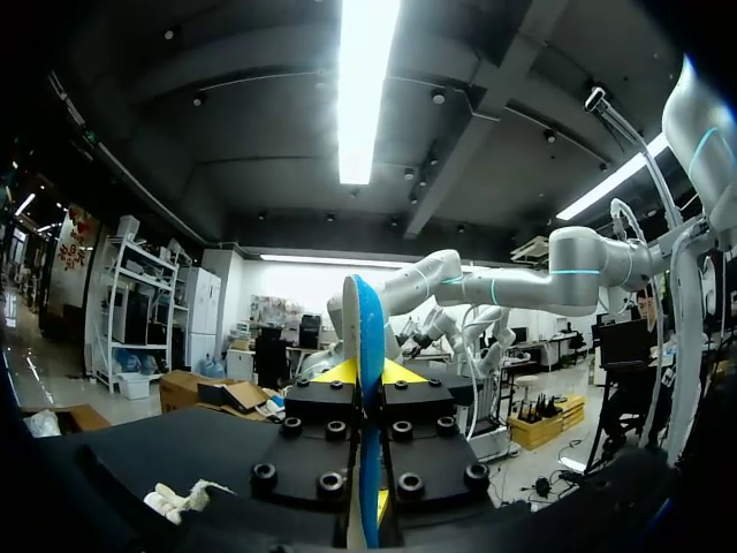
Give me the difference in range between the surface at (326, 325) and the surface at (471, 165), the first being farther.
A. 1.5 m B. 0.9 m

A

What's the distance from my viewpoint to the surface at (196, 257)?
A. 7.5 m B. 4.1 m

B

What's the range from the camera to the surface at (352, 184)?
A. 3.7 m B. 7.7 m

A

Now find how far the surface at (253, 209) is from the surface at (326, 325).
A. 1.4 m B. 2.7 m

B

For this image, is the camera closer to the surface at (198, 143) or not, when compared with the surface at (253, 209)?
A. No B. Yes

B

